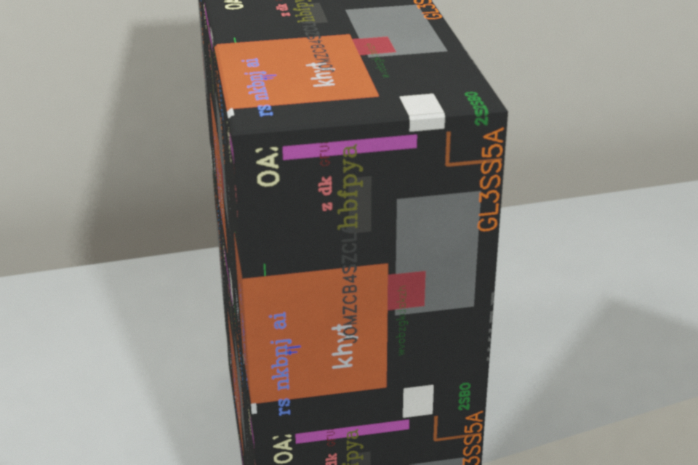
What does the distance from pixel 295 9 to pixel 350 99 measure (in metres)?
0.07

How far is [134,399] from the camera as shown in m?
0.49

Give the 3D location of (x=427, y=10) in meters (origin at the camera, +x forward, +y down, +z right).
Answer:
(0.329, -0.066, 0.023)

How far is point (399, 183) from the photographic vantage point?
0.913 feet

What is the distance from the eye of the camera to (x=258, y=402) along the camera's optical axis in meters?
0.31

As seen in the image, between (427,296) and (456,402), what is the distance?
0.04 metres

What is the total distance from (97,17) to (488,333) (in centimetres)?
32.3

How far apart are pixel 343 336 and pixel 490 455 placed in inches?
7.01

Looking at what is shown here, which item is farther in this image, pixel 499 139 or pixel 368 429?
pixel 368 429

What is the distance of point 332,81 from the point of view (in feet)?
0.94

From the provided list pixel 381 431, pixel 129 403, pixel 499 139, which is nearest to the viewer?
pixel 499 139

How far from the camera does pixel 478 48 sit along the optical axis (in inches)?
24.15

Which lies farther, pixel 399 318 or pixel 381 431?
pixel 381 431

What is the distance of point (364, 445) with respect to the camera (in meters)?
0.32

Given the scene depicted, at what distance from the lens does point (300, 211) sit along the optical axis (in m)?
0.28

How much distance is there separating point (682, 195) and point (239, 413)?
0.33m

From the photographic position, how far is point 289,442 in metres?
0.32

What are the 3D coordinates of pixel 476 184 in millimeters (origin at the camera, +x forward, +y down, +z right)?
(282, -12, 32)

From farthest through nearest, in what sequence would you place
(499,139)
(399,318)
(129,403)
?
1. (129,403)
2. (399,318)
3. (499,139)

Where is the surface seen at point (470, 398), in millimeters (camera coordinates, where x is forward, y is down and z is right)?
(320, 48, 35)

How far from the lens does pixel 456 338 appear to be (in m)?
0.31

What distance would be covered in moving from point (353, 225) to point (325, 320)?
0.098ft
